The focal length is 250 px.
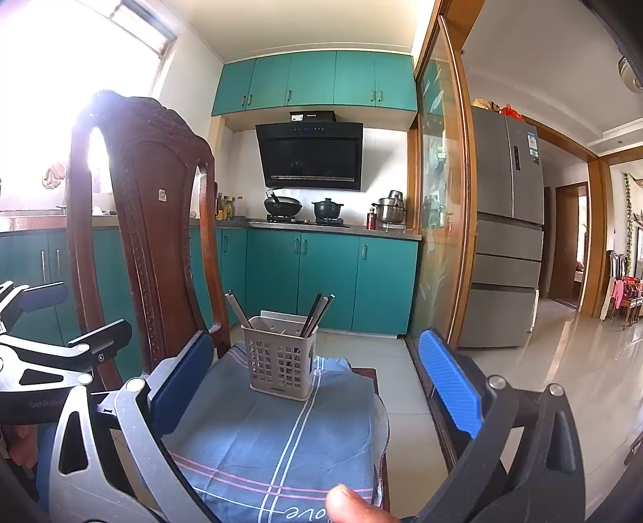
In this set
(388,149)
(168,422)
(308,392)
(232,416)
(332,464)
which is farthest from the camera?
(388,149)

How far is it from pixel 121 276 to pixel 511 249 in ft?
6.973

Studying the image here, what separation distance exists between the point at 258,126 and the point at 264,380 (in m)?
1.905

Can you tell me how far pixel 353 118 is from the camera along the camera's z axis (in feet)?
6.004

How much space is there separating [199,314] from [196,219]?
0.813m

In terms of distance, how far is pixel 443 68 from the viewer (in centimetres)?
92.8

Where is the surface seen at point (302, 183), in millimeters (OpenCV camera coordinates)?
(-131, -671, 2062)

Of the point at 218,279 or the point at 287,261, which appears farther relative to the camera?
the point at 287,261

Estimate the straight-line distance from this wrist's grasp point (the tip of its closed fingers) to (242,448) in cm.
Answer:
31.9

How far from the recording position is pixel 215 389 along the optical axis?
0.427m

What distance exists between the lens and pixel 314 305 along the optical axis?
1.250 feet

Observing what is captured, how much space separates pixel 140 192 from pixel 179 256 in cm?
15.5

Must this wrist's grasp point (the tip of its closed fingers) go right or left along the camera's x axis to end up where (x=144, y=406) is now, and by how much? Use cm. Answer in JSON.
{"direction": "left", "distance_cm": 6.0}

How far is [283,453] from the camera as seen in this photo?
29.1cm

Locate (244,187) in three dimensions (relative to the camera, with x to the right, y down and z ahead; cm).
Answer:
(-69.9, -70.4, 220.8)

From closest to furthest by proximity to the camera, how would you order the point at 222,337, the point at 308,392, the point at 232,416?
the point at 232,416 < the point at 308,392 < the point at 222,337

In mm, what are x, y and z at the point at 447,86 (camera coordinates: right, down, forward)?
(678, -914, 920)

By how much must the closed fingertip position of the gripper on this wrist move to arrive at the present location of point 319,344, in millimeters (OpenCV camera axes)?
(7, 503, 1423)

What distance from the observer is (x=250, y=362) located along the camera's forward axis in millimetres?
450

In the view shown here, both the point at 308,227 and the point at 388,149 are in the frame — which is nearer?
the point at 308,227

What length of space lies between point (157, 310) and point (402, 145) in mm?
2238

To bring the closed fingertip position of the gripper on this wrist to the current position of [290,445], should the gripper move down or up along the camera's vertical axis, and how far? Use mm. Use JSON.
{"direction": "down", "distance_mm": 253}

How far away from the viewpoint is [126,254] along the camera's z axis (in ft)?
1.006

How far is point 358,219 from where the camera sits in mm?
2090

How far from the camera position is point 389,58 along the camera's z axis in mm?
1474

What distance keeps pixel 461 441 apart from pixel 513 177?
1616 millimetres

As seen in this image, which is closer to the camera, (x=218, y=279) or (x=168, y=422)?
(x=168, y=422)
